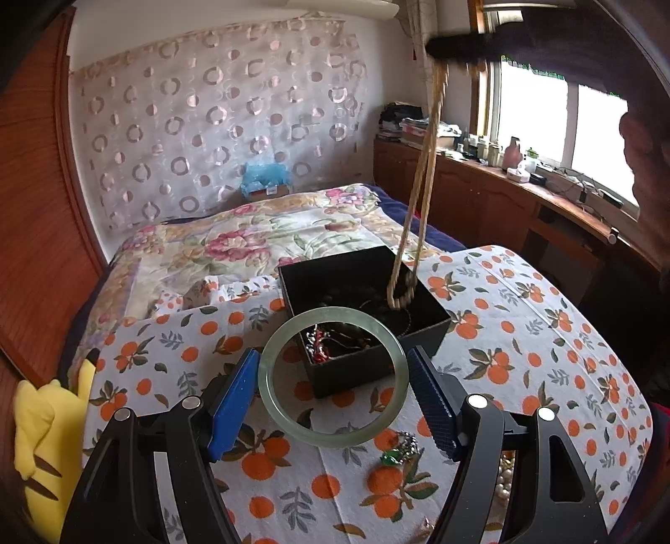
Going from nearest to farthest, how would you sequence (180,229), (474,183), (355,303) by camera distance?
(355,303) < (180,229) < (474,183)

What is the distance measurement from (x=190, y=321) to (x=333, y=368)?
0.649 ft

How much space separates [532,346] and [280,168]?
1981mm

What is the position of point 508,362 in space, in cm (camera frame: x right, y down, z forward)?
(19.1, 8.5, 22.6)

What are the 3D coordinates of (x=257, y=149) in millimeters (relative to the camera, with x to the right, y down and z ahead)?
(-595, -1045, 1728)

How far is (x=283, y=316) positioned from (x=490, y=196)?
55.26 inches

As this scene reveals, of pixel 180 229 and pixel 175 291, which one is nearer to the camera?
pixel 175 291

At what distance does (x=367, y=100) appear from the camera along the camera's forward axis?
1746 millimetres

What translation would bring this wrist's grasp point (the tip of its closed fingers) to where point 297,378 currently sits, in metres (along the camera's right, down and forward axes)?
(-0.034, 0.052, 0.095)

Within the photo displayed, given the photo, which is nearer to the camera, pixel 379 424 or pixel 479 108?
pixel 379 424

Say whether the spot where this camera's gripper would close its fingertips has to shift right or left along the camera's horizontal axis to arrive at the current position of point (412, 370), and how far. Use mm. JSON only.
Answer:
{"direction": "right", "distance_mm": 36}

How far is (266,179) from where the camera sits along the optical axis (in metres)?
1.809

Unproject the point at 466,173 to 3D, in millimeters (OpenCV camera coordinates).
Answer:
(789, -666, 1295)

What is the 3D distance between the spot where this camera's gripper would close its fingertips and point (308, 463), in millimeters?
110

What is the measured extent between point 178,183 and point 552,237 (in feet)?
7.875

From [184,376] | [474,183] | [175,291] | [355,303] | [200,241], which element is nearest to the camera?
[184,376]

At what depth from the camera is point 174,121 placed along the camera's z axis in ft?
4.254

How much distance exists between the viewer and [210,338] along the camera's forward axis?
25.9cm

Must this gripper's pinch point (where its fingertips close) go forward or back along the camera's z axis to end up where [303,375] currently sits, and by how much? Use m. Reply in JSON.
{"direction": "forward", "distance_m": 0.097}

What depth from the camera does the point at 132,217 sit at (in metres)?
1.525

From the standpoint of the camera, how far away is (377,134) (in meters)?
1.995

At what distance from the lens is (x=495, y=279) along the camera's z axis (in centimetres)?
33.6

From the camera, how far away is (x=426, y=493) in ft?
0.452

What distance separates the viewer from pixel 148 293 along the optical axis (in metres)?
0.717

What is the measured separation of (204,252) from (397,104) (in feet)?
6.096

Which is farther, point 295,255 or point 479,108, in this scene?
point 479,108

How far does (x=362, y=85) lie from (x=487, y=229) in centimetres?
152.0
